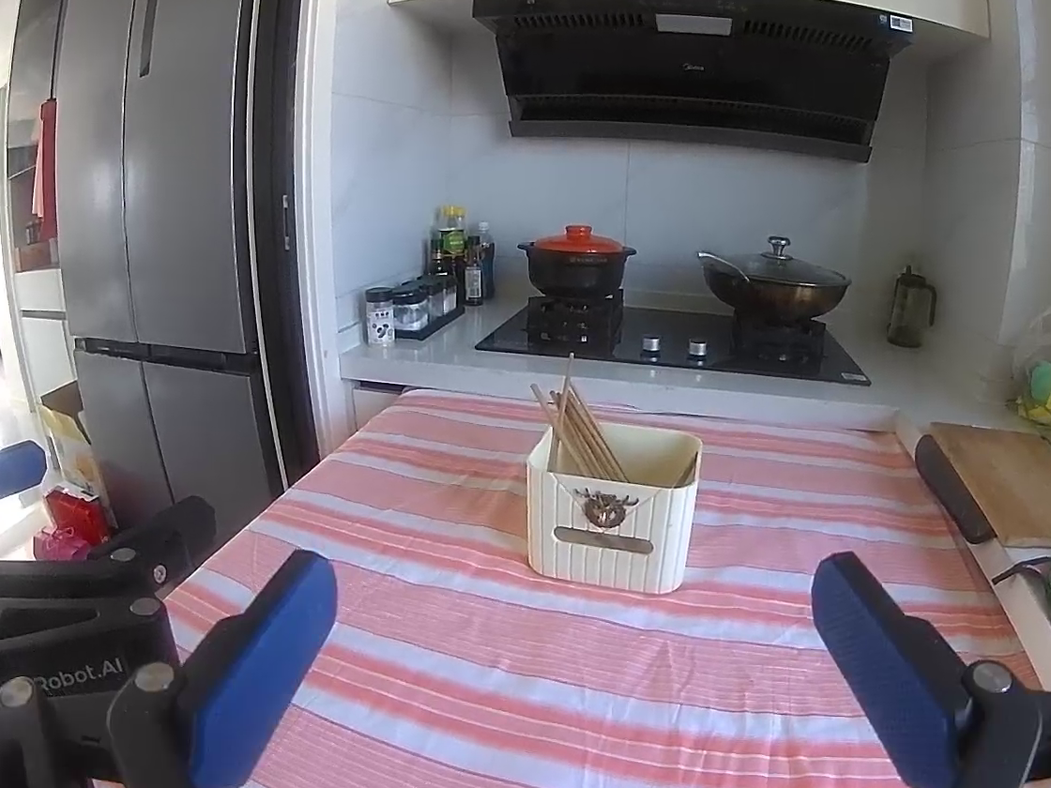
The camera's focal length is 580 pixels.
How about the red-lidded pot at pixel column 579, row 265, does it exceed 40 cm across? True or false? Answer: false
Tell me how far into the scene the fridge at pixel column 151, row 83 sits, measured from the camera. Answer: 88.7 cm
Which is at a greater distance from the camera, the cutting board at pixel column 1032, row 497 or the red-lidded pot at pixel column 579, row 265? Answer: the red-lidded pot
